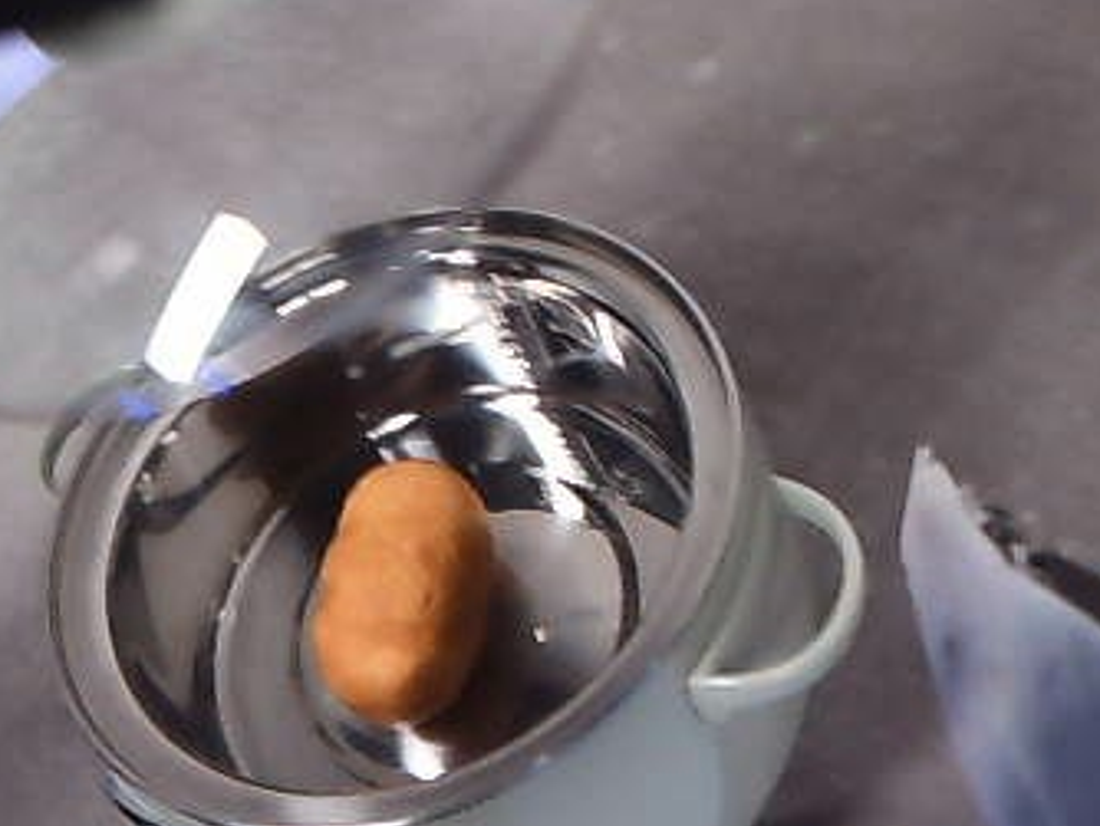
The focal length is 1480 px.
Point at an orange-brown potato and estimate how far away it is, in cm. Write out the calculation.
Position in the image: (406, 561)
Opposite edges: (379, 722), (429, 460)
Size in the image = √((429 − 379)² + (722 − 460)²) = 267 px
Actual size ≈ 9.0 cm
Depth = focal length × actual size ÷ size in the image = 1480 × 9.0 ÷ 267 = 49.9 cm
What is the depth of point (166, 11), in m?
0.398
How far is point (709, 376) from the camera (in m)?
0.471
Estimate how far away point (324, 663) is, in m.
0.494
